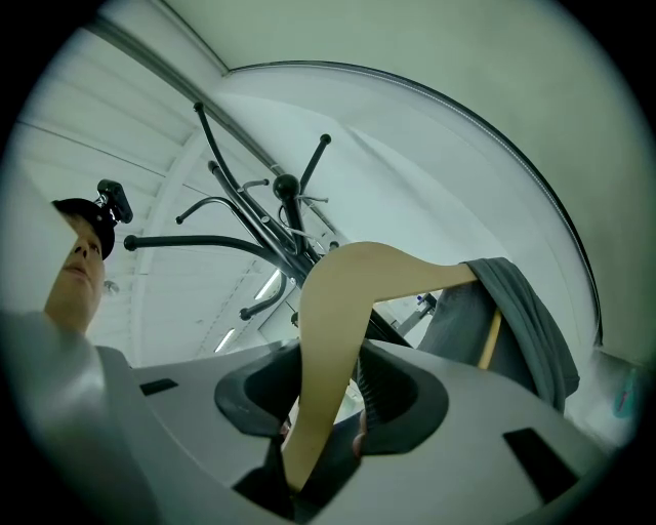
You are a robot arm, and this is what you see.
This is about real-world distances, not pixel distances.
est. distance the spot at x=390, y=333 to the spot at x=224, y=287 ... 10 feet
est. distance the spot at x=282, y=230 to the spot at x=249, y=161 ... 5 feet
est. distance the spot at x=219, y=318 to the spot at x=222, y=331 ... 2 feet
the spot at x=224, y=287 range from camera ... 8 feet
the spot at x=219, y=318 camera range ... 10 feet
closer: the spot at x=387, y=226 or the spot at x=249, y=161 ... the spot at x=387, y=226
